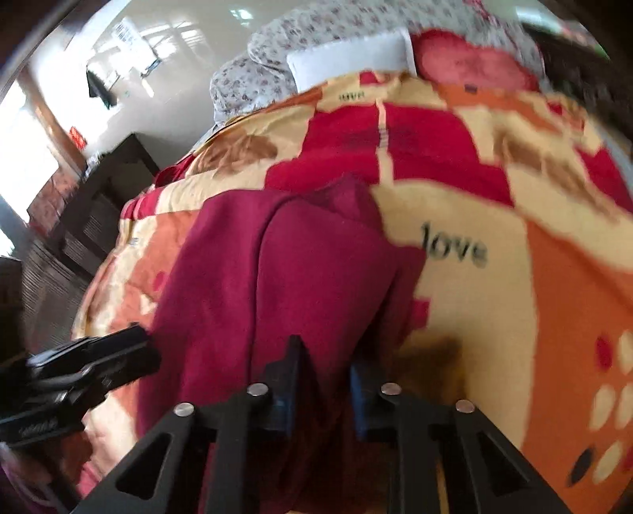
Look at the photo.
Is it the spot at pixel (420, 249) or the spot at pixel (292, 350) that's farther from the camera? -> the spot at pixel (420, 249)
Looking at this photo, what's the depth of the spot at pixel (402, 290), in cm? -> around 14.5 centimeters
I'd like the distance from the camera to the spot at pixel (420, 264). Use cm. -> around 16.0 centimeters
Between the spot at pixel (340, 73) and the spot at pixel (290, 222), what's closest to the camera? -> the spot at pixel (290, 222)
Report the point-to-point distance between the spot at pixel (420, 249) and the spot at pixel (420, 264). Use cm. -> around 1.2 centimeters
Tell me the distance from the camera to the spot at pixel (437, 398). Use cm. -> around 13.0 centimeters
